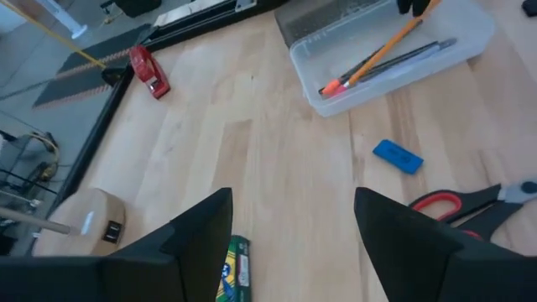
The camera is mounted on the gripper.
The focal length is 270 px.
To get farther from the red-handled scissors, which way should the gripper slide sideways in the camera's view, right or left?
Left

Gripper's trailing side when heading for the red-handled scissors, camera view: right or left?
Left

